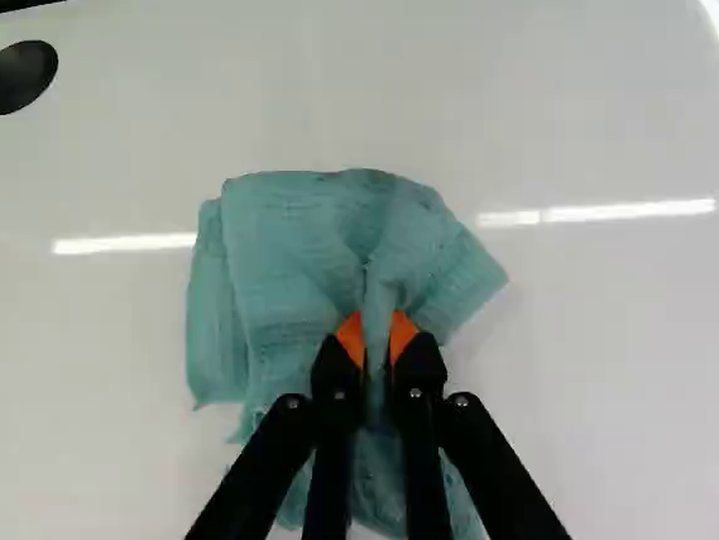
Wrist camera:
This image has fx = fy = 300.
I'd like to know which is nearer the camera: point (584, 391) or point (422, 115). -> point (584, 391)
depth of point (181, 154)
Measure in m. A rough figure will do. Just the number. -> 0.25
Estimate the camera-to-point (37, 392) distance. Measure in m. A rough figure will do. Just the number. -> 0.21
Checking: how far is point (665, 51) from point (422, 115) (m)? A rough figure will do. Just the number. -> 0.25
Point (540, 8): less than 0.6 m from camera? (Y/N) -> Y
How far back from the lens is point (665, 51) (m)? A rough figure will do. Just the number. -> 0.26
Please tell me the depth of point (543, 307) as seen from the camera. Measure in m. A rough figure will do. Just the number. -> 0.21
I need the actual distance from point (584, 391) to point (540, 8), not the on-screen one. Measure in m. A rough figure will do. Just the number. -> 0.34
